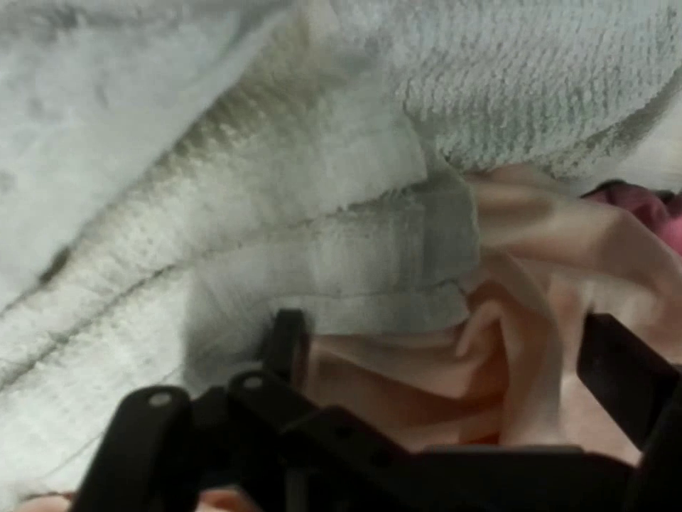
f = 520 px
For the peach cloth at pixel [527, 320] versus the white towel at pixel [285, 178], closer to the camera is the white towel.
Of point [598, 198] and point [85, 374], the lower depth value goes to point [85, 374].
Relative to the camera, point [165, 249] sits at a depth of 4.7 inches.
